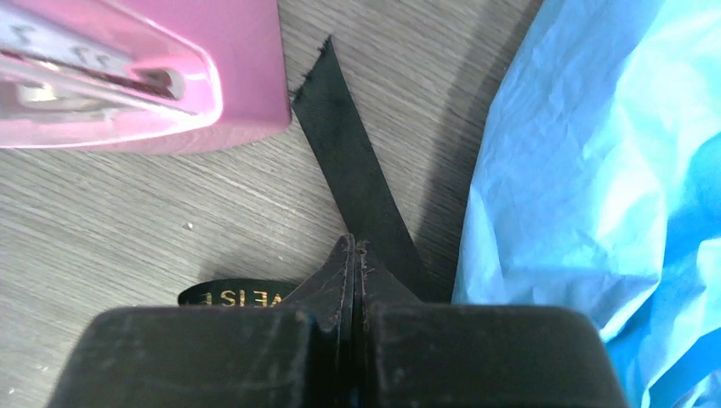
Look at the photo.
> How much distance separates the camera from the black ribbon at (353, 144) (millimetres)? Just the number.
164
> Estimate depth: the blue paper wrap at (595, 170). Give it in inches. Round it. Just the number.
4
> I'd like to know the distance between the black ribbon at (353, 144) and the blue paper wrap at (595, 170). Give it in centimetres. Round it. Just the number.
9
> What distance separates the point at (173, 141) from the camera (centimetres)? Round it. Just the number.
12
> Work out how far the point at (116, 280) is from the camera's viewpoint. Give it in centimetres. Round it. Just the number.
18
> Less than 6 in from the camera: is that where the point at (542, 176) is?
Yes.
